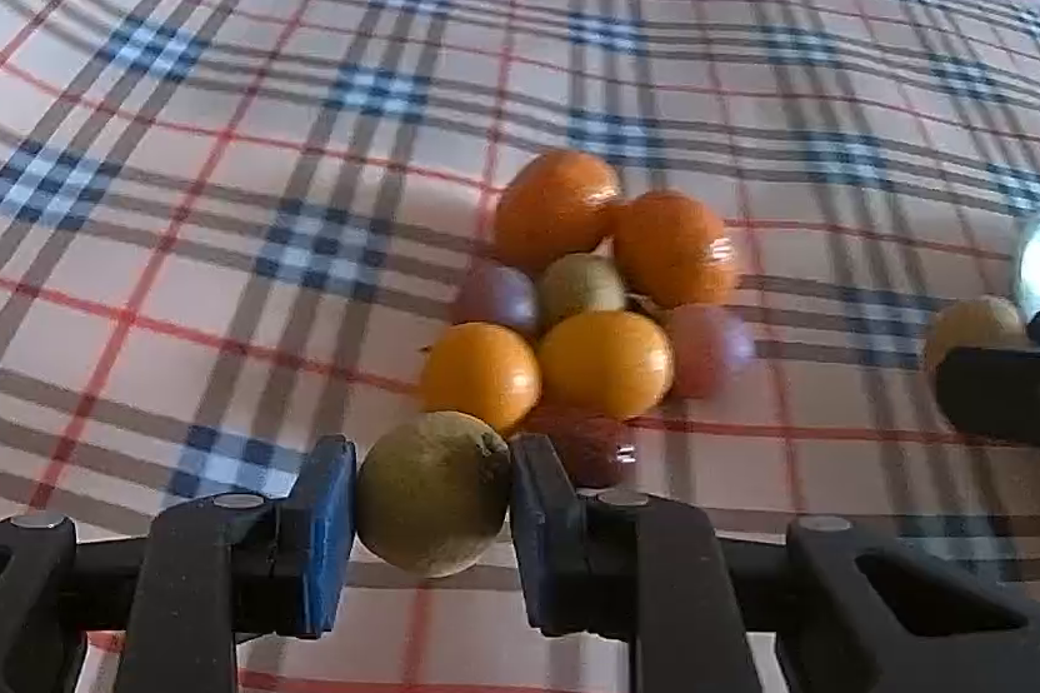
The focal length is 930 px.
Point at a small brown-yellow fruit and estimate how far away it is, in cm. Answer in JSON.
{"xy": [430, 478], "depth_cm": 13.8}
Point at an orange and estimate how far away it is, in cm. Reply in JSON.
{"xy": [561, 202], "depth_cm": 29.1}
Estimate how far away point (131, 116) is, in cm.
34.3
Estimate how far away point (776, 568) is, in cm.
9.2
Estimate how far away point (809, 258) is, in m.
0.326
